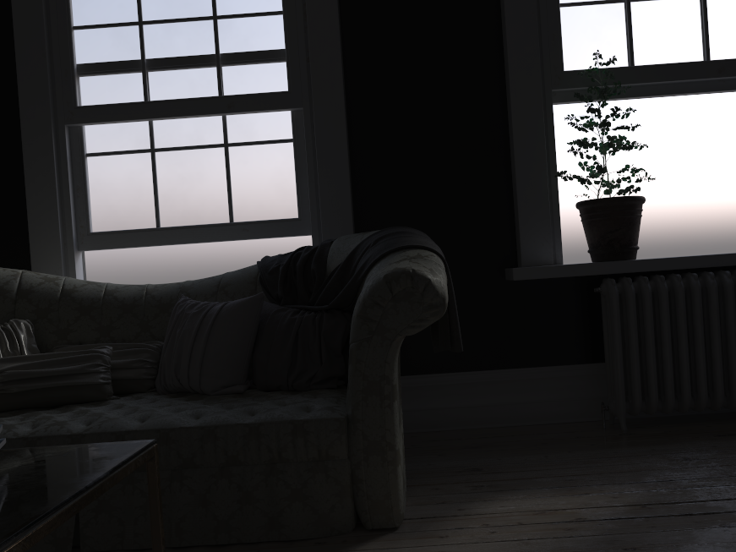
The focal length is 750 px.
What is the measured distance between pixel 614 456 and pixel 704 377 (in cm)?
81

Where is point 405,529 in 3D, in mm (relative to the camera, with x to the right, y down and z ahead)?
(135, 917, 2695)

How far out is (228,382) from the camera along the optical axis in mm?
3269

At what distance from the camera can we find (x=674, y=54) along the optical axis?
4206 millimetres

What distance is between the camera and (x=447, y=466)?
353 centimetres

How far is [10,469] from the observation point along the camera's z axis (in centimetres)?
160

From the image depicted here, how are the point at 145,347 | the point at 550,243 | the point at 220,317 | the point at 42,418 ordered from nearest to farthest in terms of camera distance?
the point at 42,418, the point at 220,317, the point at 145,347, the point at 550,243

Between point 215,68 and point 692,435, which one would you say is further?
point 215,68

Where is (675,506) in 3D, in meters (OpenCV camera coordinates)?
(1.13, 0.85, 2.72)

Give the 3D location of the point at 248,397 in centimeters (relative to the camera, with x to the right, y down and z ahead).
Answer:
(-49, 50, 311)

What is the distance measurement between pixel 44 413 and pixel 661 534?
2.40m

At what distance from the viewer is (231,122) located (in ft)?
14.3

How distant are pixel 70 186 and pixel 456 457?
8.69 ft

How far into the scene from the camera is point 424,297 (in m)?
2.66

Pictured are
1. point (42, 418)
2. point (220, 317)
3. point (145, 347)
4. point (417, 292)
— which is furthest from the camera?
point (145, 347)

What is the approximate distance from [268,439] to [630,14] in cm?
315

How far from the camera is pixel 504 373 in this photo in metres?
4.33

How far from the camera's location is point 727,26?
4.19m

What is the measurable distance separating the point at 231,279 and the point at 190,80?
1297 mm

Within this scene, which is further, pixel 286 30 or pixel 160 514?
pixel 286 30

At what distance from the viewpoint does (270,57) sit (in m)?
4.31

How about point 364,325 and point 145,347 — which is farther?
point 145,347

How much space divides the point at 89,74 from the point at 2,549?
12.3 feet
